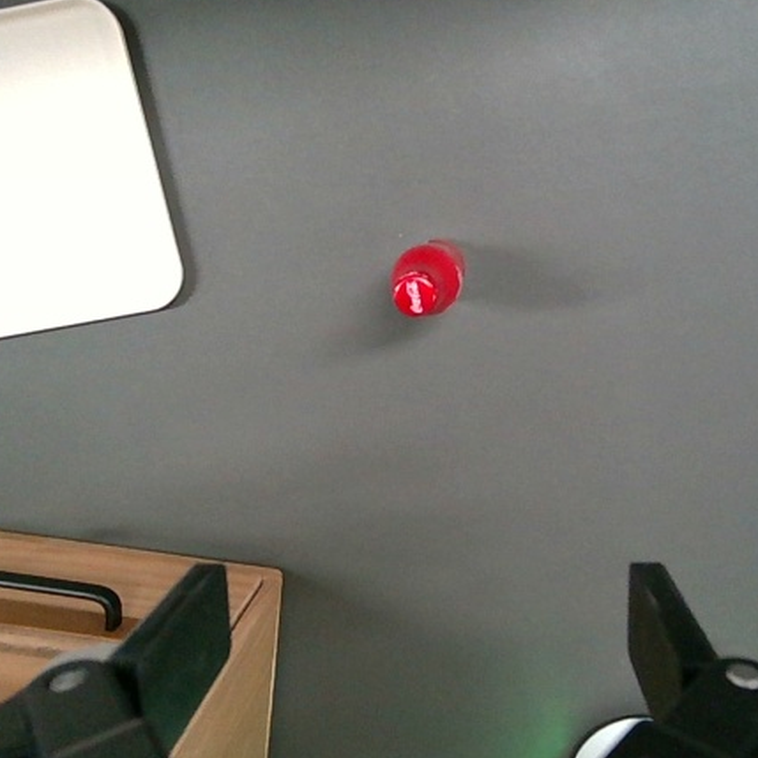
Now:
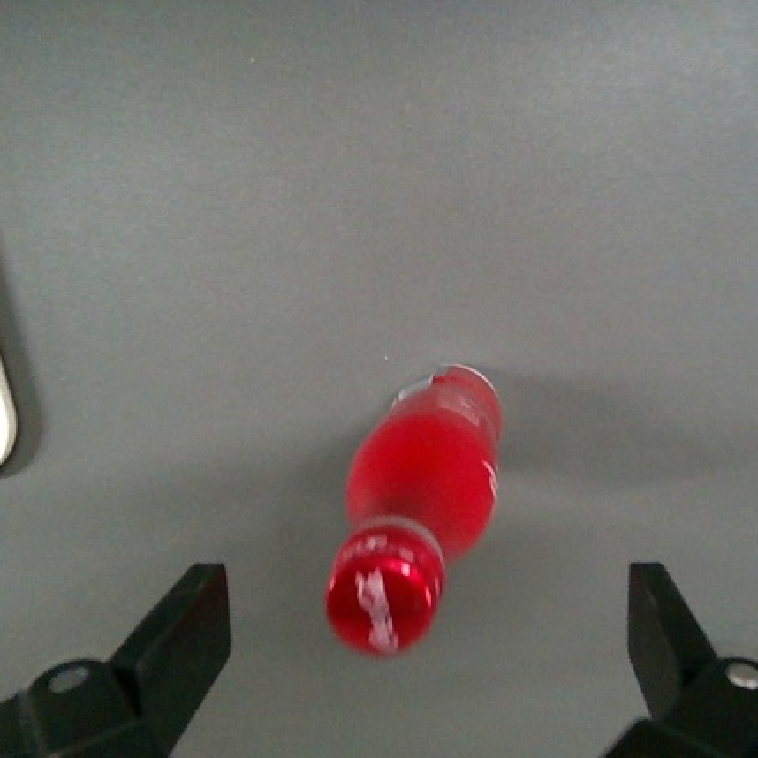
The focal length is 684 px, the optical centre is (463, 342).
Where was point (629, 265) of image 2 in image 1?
[537, 183]
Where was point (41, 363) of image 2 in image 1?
[198, 237]
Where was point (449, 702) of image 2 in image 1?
[435, 436]
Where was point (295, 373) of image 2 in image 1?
[348, 244]
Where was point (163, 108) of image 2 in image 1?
[273, 89]
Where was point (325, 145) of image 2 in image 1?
[366, 112]
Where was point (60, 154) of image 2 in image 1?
[212, 115]
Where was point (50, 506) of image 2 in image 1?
[202, 323]
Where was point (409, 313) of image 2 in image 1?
[413, 209]
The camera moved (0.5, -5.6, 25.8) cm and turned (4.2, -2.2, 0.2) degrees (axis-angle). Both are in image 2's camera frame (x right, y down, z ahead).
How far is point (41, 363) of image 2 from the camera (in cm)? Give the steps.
Same point in image 1: (198, 237)
Lens distortion: small
With the camera's turn undone = (198, 237) rotated by (-4.2, 2.2, -0.2) degrees = (230, 290)
Parallax in x = 230 - 41 = 189 px
Pixels from centre = 230 - 463 = -233 px
Depth = (focal length * move right - pixels from centre * move ahead) / parallax = (684 * 0.5 - (-233) * 25.8) / 189 = (342 - (-6011.4)) / 189 = 6353.4 / 189 = 33.6 cm
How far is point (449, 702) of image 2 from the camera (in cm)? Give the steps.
Same point in image 1: (435, 436)
Lens distortion: small
With the camera's turn undone = (435, 436) rotated by (-4.2, 2.2, -0.2) degrees = (462, 488)
Parallax in y = 488 - 702 = -214 px
Pixels from centre = 488 - 342 = 146 px
Depth = (focal length * move down - pixels from centre * move ahead) / parallax = (684 * (-5.6) - 146 * 25.8) / (-214) = (-3830.4 - 3766.8) / (-214) = -7597.2 / (-214) = 35.5 cm
